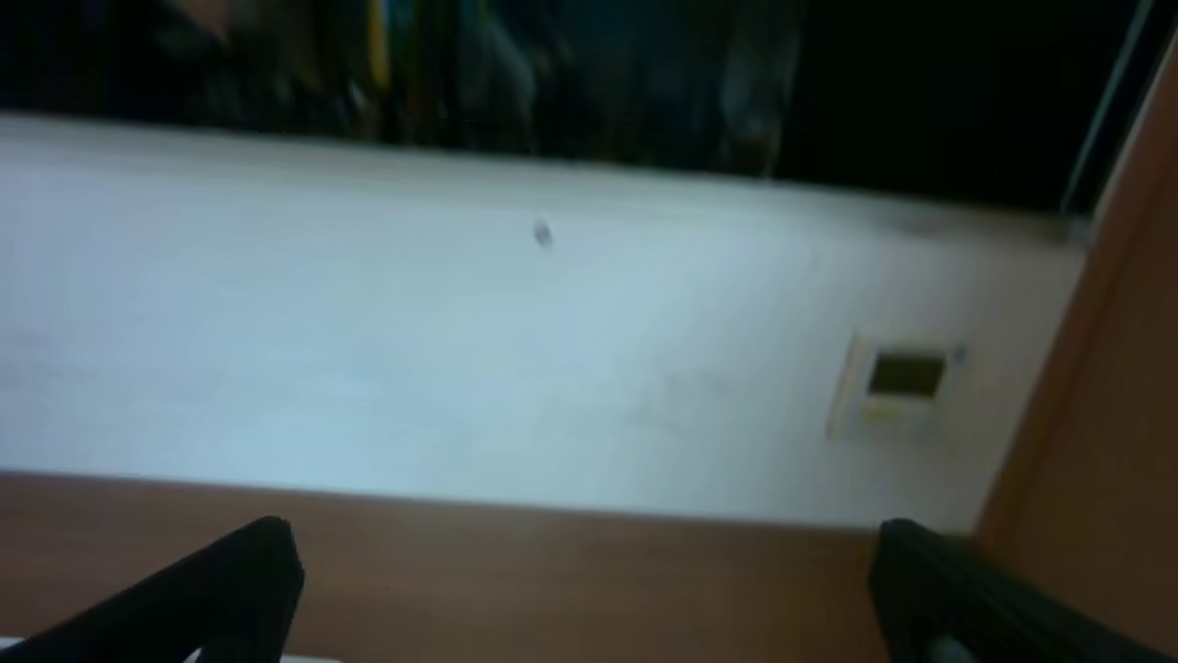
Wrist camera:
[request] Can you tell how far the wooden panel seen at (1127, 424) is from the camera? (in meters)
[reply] Around 0.560 meters.
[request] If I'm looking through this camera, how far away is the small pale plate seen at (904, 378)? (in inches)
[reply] 25.6 inches from the camera.
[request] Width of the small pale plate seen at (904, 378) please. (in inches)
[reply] That'd be about 5.3 inches.
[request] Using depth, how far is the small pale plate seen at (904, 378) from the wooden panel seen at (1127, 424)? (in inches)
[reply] About 7.5 inches, straight-line.
